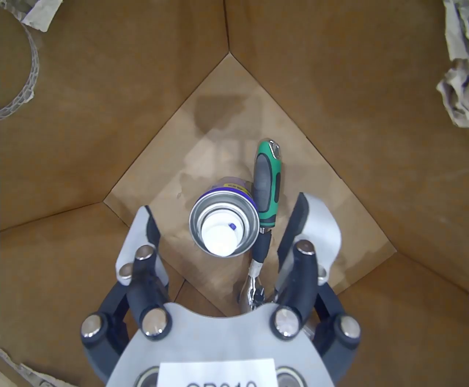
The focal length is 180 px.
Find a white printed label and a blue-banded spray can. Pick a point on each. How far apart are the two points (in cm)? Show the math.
White printed label: at (258, 372), depth ≈ 5.7 cm
Blue-banded spray can: at (224, 218), depth ≈ 10.4 cm
Difference in the image plane ≈ 4.7 cm
Depth difference = 10.4 − 5.7 = 4.7 cm
Distance = √(difference in the image plane² + depth difference²) = √(4.7² + 4.7²) = 6.6 cm
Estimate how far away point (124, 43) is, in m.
0.09
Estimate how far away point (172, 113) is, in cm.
18.5
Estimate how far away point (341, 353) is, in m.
0.07
